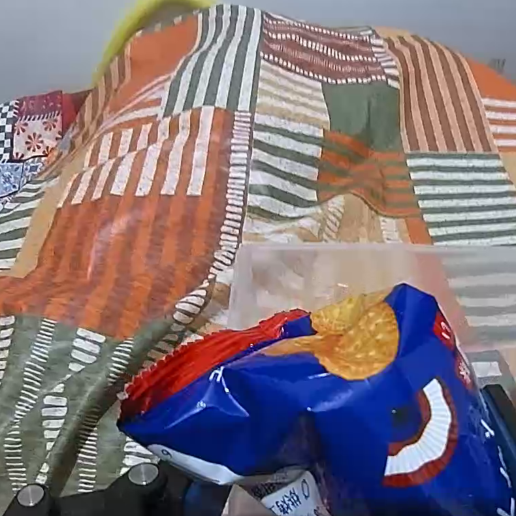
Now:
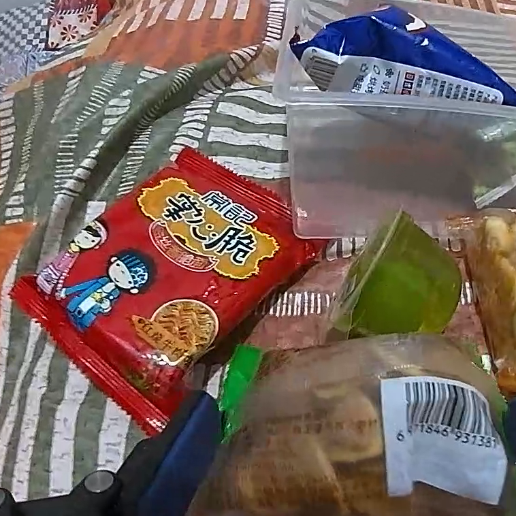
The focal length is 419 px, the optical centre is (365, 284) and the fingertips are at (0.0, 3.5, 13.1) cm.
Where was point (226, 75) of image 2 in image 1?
[173, 336]
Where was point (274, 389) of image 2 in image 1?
out of view
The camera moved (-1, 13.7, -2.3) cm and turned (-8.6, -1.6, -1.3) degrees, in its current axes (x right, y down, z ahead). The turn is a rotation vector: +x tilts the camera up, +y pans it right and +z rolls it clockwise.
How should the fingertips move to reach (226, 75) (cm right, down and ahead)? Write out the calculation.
In image 1: (173, 336)
Lens distortion: too large to triangulate
Depth ≈ 24.8 cm
Right of the camera ≈ -9.4 cm
Down from the camera ≈ -14.2 cm
From the fingertips = (right, down, depth) − fingertips = (-9.4, -14.2, 24.8) − (0.0, 3.5, 13.1) = (-9.4, -17.7, 11.7) cm
Between the fingers? no
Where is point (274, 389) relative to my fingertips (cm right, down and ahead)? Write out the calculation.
In image 1: out of view, so can't triangulate
Depth ≈ 11.1 cm
Right of the camera = (x − centre x) × depth ÷ focal length = (274 − 365) × 11.1 ÷ 419 = -2.4 cm
Down from the camera = (y − centre y) × depth ÷ focal length = (389 − 284) × 11.1 ÷ 419 = 2.8 cm
From the fingertips = (right, down, depth) − fingertips = (-2.4, 2.8, 11.1) − (0.0, 3.5, 13.1) = (-2.4, -0.7, -2.0) cm
Between the fingers? maybe
